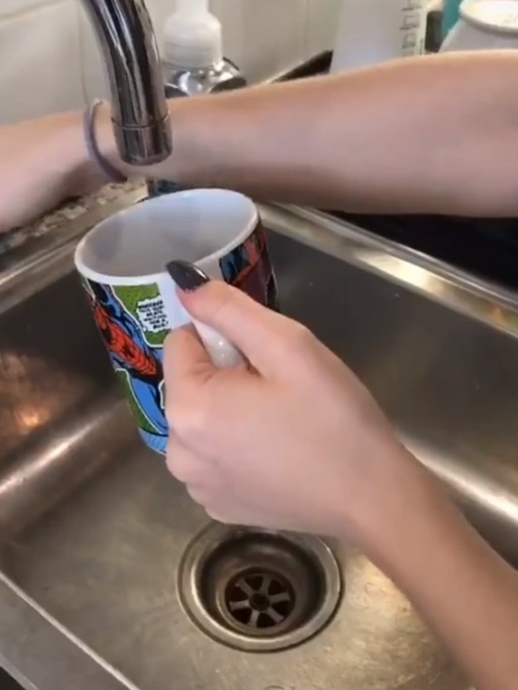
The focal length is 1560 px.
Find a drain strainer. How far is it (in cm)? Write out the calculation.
Location: (259, 587)
Endpoints: (180, 578), (338, 595)
Size in the image = sqrt((338 - 180)^2 + (595 - 578)^2) = 159 px
Real size: about 9.5 cm
Distance from the camera = focal length * real size / size in the image = 1560 * 9.5 / 159 = 93.2 cm
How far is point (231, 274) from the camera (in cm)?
76.7
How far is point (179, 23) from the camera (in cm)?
100.5
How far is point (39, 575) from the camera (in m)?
0.912
